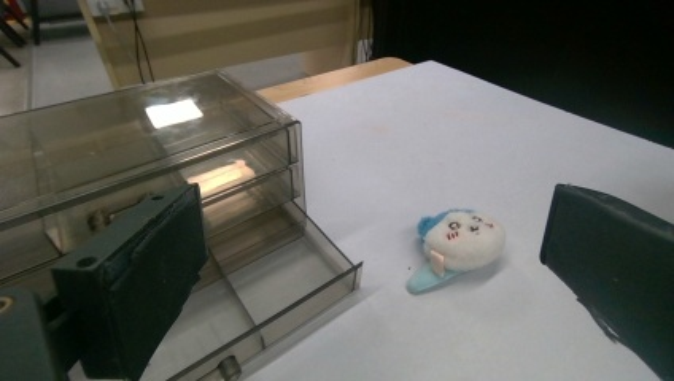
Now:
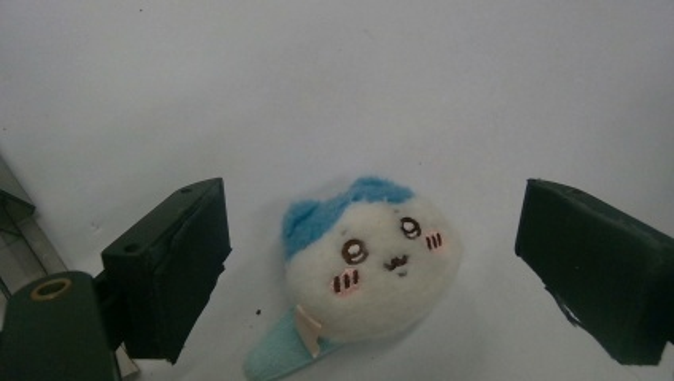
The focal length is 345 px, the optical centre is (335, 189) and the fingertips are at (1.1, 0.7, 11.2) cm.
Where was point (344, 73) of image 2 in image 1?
[431, 179]
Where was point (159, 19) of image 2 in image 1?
[342, 162]
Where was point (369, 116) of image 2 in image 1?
[447, 196]
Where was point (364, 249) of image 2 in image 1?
[458, 224]
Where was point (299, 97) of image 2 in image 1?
[410, 189]
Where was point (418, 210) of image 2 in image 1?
[480, 214]
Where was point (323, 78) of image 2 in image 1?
[421, 181]
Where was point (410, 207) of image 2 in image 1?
[476, 213]
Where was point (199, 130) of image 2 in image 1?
[367, 201]
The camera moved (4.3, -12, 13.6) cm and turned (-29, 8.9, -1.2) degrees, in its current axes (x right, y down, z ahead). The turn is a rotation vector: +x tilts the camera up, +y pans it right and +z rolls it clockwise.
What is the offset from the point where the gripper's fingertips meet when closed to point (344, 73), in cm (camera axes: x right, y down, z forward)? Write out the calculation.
Match in image 1: (431, 179)
Lens distortion: small
Corrected for the turn = (431, 179) rotated by (29, -8.9, 1.2) degrees = (387, -10)
Shift in y = -10 - 73 = -83 px
Pixels from centre = -10 - 189 = -199 px
Depth = (focal length * move down - pixels from centre * move ahead) / shift = (345 * (-12) - (-199) * 13.6) / (-83) = (-4140 - (-2706.4)) / (-83) = -1433.6 / (-83) = 17.3 cm
Right of the camera = (x - centre x) * depth / focal length = (344 - 335) * 17.3 / 345 = 0.5 cm
Down from the camera = (y - centre y) * depth / focal length = (73 - 189) * 17.3 / 345 = -5.8 cm
From the fingertips = (right, down, depth) - fingertips = (0.5, -5.8, 17.3) - (1.1, 0.7, 11.2) = (-0.6, -6.5, 6.1) cm
Is that point where the fingertips would close? no
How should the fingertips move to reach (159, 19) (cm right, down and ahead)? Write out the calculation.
Match in image 1: (342, 162)
Lens distortion: small
Corrected for the turn = (342, 162) rotated by (29, -8.9, 1.2) degrees = (286, -41)
Shift in x = 286 - 159 = 127 px
Pixels from centre = 286 - 335 = -49 px
Depth = (focal length * move right - pixels from centre * move ahead) / shift = (345 * 4.3 - (-49) * 13.6) / 127 = (1483.5 - (-666.4)) / 127 = 2149.9 / 127 = 16.9 cm
Right of the camera = (x - centre x) * depth / focal length = (159 - 335) * 16.9 / 345 = -8.6 cm
Down from the camera = (y - centre y) * depth / focal length = (19 - 189) * 16.9 / 345 = -8.3 cm
From the fingertips = (right, down, depth) - fingertips = (-8.6, -8.3, 16.9) - (1.1, 0.7, 11.2) = (-9.7, -9.0, 5.7) cm
Is that point where the fingertips would close? no
